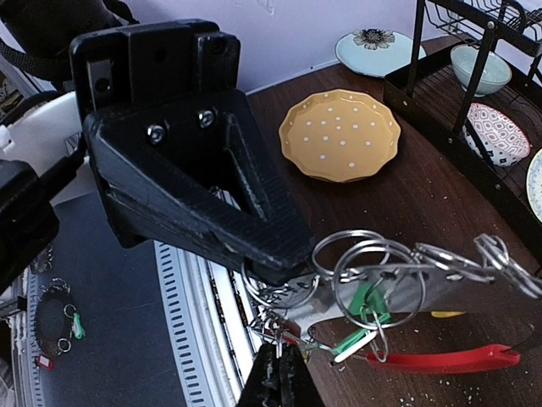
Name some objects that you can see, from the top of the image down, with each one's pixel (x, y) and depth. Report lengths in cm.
1. white plate: [377, 52], 54.9 cm
2. light green bowl: [496, 73], 37.7 cm
3. yellow polka dot plate: [335, 136], 45.2 cm
4. red patterned bowl: [505, 142], 34.7 cm

